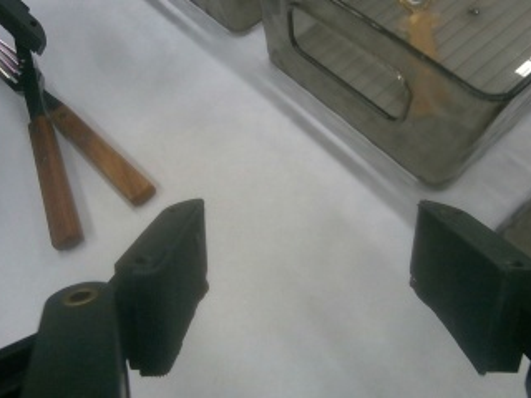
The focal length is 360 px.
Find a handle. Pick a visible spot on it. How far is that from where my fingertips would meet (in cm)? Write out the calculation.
Where the fingertips would meet: at (305, 220), depth ≈ 11.2 cm
Handle: at (60, 211), depth ≈ 20.6 cm
Forward = object depth − fingertip depth = 20.6 − 11.2 = 9.4 cm
Right of the fingertips ≈ -13.3 cm
Down from the fingertips ≈ 0.1 cm
Total distance = √(forward² + right² + down²) = √(9.4² + (-13.3)² + 0.1²) = 16.3 cm
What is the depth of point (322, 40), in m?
0.26
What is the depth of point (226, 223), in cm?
20.4
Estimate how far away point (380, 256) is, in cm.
18.6
